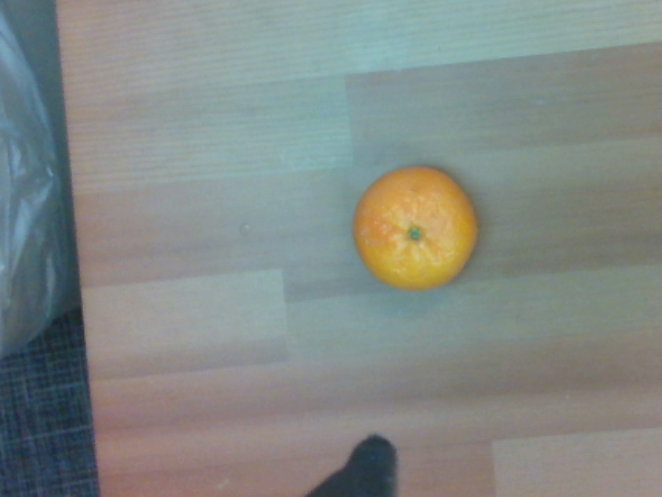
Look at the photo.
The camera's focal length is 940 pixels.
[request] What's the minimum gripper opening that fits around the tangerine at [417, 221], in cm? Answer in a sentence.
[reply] Measured across, the tangerine at [417, 221] comes to 5.4 cm.
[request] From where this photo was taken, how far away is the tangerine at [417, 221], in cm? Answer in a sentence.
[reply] The camera's distance to the tangerine at [417, 221] comes out to 40.6 cm.
